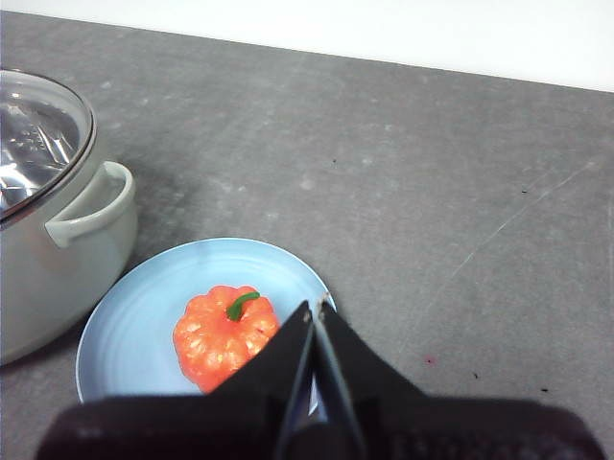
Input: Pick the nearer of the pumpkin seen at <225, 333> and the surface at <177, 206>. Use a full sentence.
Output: Of the pumpkin seen at <225, 333> and the surface at <177, 206>, nearest the camera position is the pumpkin seen at <225, 333>.
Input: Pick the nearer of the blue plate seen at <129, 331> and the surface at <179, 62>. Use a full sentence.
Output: Of the blue plate seen at <129, 331> and the surface at <179, 62>, nearest the camera position is the blue plate seen at <129, 331>.
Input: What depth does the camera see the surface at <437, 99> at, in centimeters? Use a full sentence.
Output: The distance between the lens and the surface at <437, 99> is 64 centimeters.
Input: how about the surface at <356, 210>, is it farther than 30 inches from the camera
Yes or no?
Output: No
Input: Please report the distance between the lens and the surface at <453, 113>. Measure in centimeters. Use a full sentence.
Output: The surface at <453, 113> lies at roughly 61 centimeters from the camera.
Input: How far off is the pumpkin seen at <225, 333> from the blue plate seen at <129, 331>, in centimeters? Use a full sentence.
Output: The estimated distance from the pumpkin seen at <225, 333> to the blue plate seen at <129, 331> is 11 centimeters.
